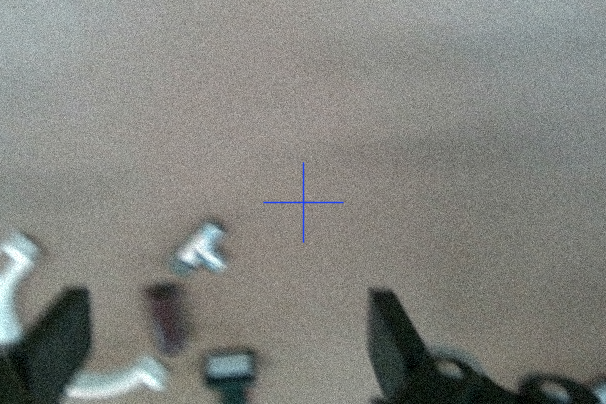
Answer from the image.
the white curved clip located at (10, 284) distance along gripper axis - 10 in
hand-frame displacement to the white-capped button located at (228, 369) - Left: 1 in, down: 7 in, forward: 11 in
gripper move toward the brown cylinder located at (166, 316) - Left: 3 in, down: 5 in, forward: 10 in
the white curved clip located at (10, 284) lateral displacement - Left: 9 in
